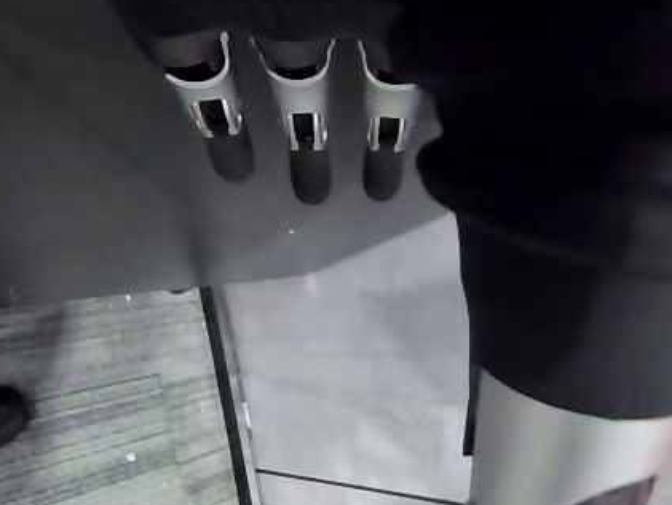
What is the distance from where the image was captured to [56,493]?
664 mm

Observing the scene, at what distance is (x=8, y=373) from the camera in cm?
66.2

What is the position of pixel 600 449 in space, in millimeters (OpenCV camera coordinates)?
(49, 37, 83)

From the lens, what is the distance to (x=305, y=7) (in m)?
0.07

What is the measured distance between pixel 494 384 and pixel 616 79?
5.9cm

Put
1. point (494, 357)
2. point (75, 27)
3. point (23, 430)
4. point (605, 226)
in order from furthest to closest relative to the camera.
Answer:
1. point (23, 430)
2. point (75, 27)
3. point (494, 357)
4. point (605, 226)

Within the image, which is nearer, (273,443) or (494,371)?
(494,371)

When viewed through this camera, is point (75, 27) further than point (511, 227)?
Yes

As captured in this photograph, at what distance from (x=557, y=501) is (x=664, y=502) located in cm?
30.3

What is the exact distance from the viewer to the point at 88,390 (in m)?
0.71

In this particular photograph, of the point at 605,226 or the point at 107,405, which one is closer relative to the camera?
the point at 605,226

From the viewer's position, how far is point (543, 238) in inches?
2.44

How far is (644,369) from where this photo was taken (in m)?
0.07

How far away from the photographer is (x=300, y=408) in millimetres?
747

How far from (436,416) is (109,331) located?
48.3 cm

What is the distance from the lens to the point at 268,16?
0.07 meters

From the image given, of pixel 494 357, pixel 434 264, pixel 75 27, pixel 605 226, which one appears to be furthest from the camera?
pixel 434 264

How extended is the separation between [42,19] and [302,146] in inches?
2.68

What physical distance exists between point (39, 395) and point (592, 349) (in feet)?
2.47

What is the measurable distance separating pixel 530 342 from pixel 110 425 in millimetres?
758

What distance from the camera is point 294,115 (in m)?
0.14

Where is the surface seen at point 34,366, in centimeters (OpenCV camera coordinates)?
(-38.1, 14.7, 67.8)

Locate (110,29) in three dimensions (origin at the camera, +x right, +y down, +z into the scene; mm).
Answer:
(-56, -56, 133)
